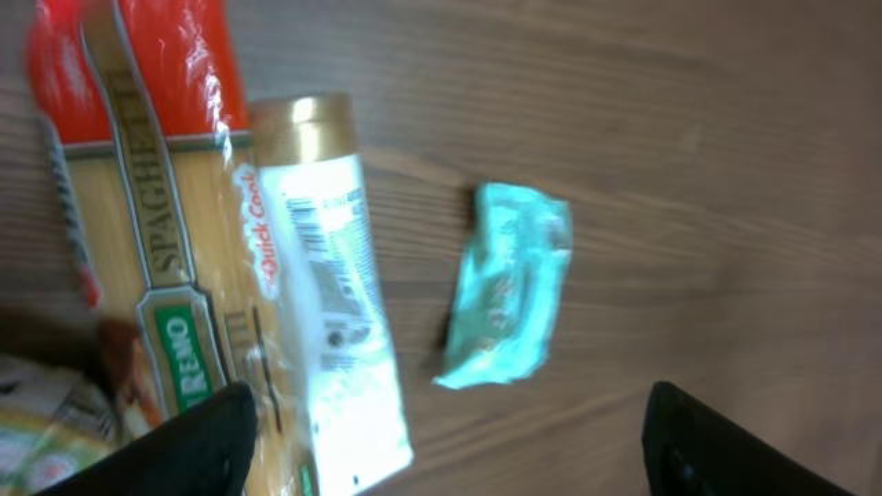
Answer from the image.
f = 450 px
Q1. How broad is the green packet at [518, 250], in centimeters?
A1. 6.1

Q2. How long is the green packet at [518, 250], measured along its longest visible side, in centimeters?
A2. 12.1

